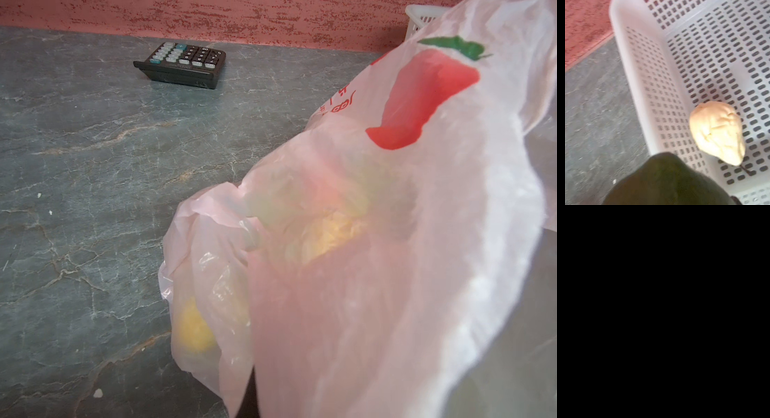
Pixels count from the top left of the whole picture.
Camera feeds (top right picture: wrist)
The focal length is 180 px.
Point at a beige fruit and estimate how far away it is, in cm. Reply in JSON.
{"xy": [717, 132], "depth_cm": 21.1}
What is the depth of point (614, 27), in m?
0.258
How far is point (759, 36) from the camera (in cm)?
27.4
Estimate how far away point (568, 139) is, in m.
0.399
